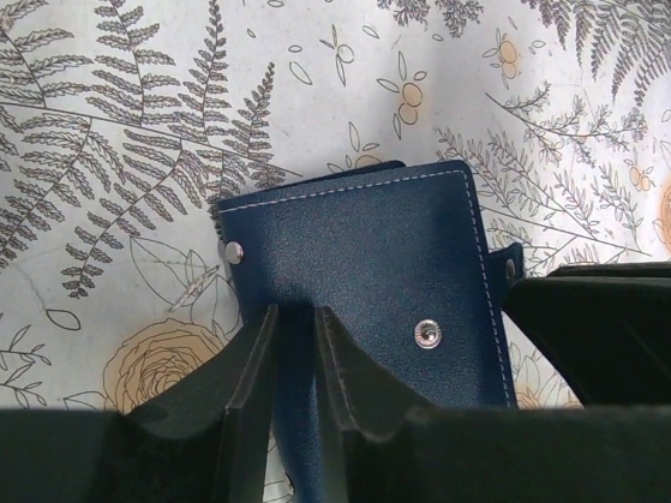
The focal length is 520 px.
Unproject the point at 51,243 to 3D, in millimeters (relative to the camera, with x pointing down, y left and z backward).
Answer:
(-2, 74, -130)

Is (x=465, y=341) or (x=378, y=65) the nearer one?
(x=465, y=341)

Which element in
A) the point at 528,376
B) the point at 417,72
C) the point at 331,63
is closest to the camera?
the point at 331,63

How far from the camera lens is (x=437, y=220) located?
161 millimetres

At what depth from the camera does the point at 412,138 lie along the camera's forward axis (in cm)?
19.6

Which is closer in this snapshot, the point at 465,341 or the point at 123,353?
the point at 123,353

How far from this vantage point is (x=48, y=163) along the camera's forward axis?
0.427 feet

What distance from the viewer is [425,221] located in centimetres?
16.0

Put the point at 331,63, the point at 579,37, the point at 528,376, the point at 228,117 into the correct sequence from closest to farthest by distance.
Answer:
the point at 228,117 < the point at 331,63 < the point at 528,376 < the point at 579,37

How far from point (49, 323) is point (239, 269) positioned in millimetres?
52

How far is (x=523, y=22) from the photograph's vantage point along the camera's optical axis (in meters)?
0.234

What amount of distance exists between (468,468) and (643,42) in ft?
1.063

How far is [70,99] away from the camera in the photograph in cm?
13.3

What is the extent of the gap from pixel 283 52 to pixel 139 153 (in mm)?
60

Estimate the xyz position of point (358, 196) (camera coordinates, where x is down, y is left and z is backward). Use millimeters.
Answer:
(-16, -6, -154)

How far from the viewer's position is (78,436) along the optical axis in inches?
1.23

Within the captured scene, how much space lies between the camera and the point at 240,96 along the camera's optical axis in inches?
6.29

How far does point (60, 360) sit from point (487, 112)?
0.603 feet

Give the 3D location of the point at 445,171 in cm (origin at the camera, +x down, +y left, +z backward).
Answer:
(-2.5, -3.4, -16.2)

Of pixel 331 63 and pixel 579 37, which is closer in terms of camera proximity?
pixel 331 63

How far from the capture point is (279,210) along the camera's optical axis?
0.149 metres

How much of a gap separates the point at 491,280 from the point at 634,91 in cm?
18.3

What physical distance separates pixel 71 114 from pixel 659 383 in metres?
0.168
